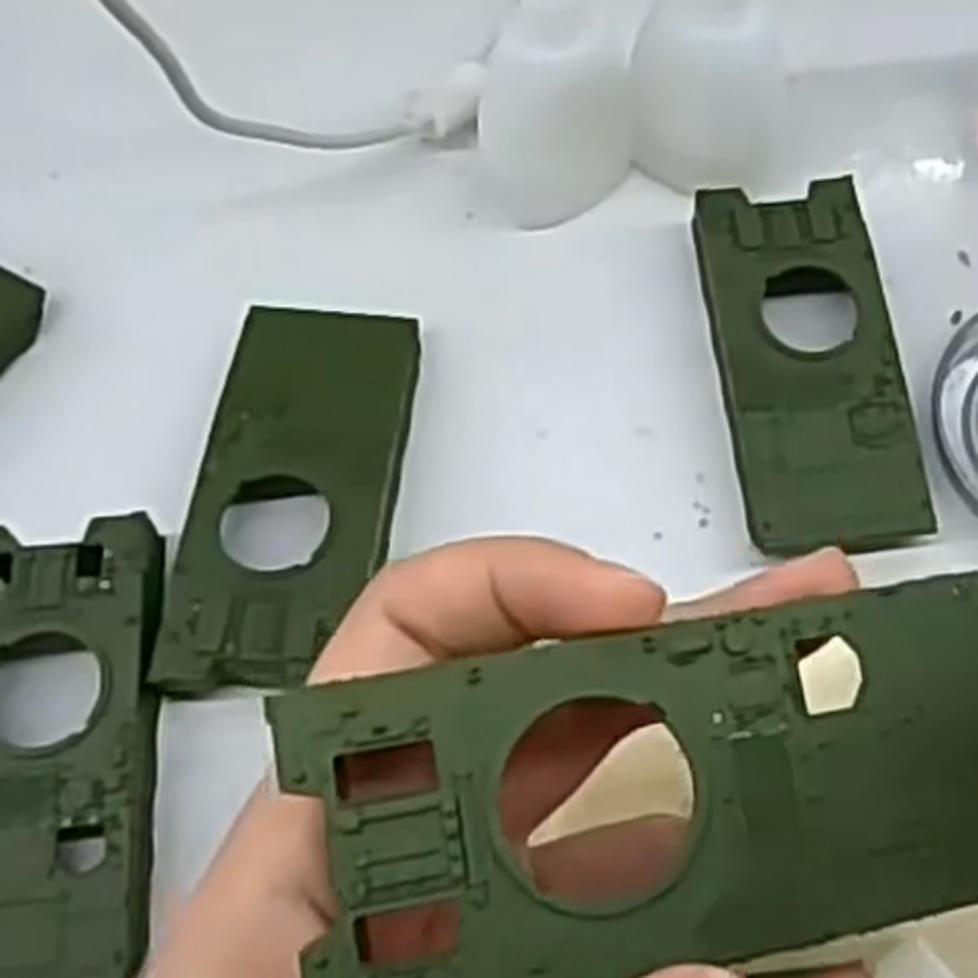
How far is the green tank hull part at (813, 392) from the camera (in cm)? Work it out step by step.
Edge pixels: (777, 199), (848, 554)
Real size ≈ 9.6 cm
Apparent size = sqrt((848 - 777)^2 + (554 - 199)^2) = 362 px
Focal length ≈ 1370 px
Depth = focal length * real size / apparent size = 1370 * 9.6 / 362 = 36.3 cm
